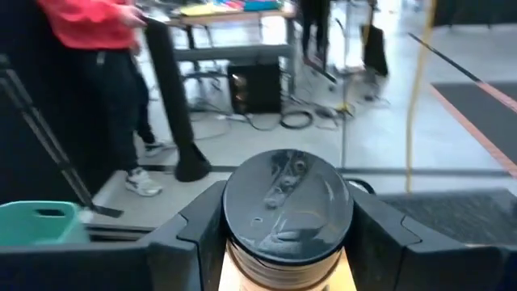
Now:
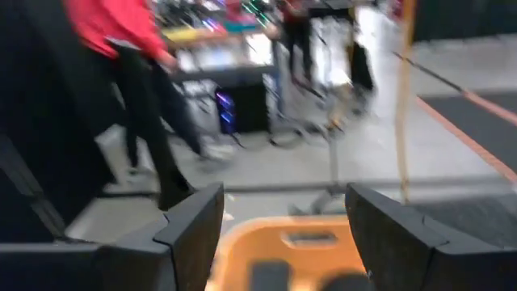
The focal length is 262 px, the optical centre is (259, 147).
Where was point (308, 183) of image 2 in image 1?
hidden
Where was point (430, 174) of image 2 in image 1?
[435, 163]
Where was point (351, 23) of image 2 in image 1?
[370, 6]
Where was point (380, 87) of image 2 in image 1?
[394, 72]
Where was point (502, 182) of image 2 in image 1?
[504, 176]
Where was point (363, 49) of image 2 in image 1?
[380, 31]
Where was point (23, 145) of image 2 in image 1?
[54, 119]
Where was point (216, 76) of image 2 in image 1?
[231, 56]
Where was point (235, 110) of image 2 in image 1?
[248, 90]
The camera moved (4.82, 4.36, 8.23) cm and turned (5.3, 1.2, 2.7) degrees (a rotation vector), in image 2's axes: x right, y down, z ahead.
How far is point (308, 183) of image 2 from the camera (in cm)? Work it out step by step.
In image 1: hidden, so can't triangulate
Depth ≈ 171.1 cm
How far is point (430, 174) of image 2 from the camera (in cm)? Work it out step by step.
In image 1: (435, 163)
Lens distortion: small
Without the rotation = (435, 163) rotated by (-5.3, -1.2, -2.7) degrees = (430, 179)
Shift in y = 179 − 174 = 5 px, too small to triangulate
Depth ≈ 166.3 cm
